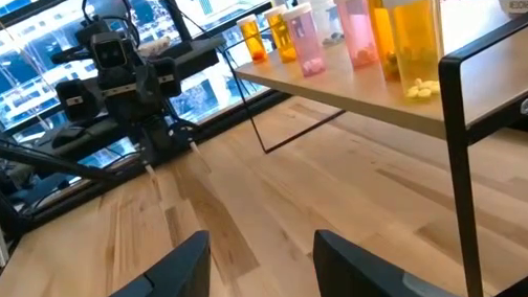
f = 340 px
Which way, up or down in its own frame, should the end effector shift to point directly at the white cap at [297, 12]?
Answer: up
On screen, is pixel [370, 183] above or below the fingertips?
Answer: above
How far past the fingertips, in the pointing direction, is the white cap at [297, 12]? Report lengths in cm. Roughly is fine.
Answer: 25
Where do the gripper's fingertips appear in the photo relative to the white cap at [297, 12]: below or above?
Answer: below
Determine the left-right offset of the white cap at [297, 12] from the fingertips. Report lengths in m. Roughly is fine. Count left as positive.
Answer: -0.05
